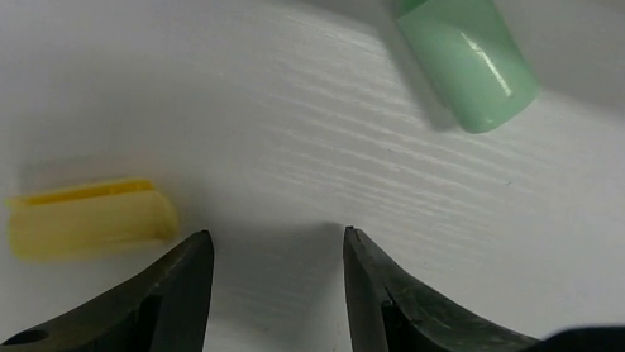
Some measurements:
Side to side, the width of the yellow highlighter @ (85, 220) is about 2.0 cm.
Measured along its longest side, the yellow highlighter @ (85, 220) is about 4.7 cm.
